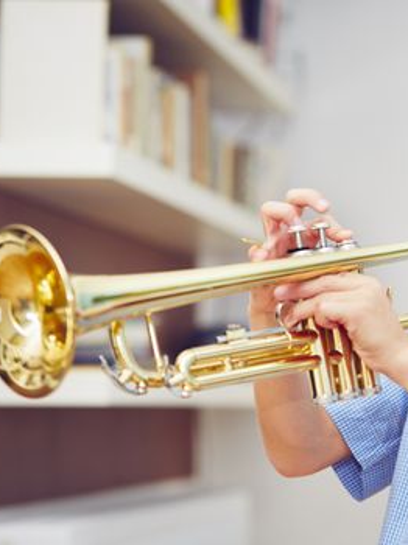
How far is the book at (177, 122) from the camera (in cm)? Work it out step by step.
Endpoints: (175, 80), (177, 173)
Physical span: about 19.5 cm
Span in pixels = sqrt((177 - 175)^2 + (173 - 80)^2) = 93 px
Focal length: about 1190 px
Depth = focal length * physical span / span in pixels = 1190 * 19.5 / 93 = 249.5 cm
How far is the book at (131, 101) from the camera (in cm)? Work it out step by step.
Endpoints: (128, 35), (128, 147)
Physical span: about 20.6 cm
Span in pixels = 147 - 35 = 112 px
Depth = focal length * physical span / span in pixels = 1190 * 20.6 / 112 = 218.9 cm
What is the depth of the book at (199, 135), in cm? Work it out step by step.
Endpoints: (197, 69), (202, 185)
Physical span: about 26.0 cm
Span in pixels = sqrt((202 - 197)^2 + (185 - 69)^2) = 116 px
Depth = focal length * physical span / span in pixels = 1190 * 26.0 / 116 = 266.7 cm
